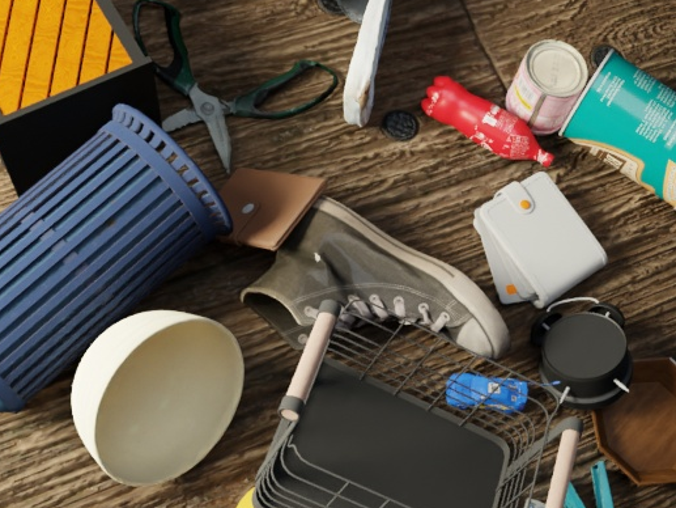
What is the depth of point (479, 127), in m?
1.18
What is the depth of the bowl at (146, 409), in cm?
99.0
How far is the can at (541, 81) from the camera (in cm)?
121.1
